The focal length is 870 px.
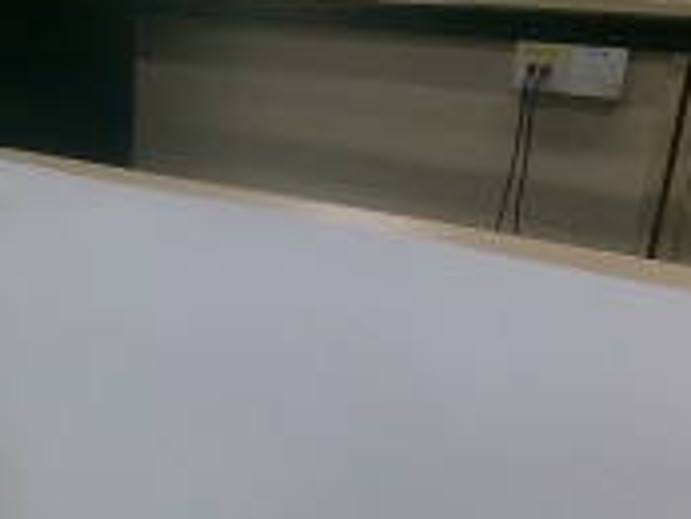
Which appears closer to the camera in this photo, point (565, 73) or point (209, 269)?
point (209, 269)

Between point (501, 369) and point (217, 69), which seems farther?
point (217, 69)

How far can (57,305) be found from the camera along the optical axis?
380 millimetres

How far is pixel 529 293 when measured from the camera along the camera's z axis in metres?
0.423

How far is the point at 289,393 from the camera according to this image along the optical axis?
316 millimetres

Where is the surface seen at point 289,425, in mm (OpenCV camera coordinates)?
(-20, 57, 295)

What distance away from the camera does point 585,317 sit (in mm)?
399

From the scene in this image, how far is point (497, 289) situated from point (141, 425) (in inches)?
7.85

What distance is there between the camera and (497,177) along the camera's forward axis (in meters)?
1.550

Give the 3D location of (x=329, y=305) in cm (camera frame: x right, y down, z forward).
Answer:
(-0.8, 2.1, 39.7)

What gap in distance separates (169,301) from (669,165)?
1218mm

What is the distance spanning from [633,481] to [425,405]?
73mm

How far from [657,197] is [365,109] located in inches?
19.92

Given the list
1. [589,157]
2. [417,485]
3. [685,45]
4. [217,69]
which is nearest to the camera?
[417,485]

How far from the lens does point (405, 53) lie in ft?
5.061

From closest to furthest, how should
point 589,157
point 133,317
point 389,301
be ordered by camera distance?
point 133,317 → point 389,301 → point 589,157

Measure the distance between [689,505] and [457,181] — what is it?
4.362 ft

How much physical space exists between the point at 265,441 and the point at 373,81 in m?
1.347

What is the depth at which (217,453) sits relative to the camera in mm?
276

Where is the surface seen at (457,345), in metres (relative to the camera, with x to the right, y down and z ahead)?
(0.045, 0.036, 0.364)

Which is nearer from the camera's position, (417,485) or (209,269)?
(417,485)

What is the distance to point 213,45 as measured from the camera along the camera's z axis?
1.672m

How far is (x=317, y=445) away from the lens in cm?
28.4
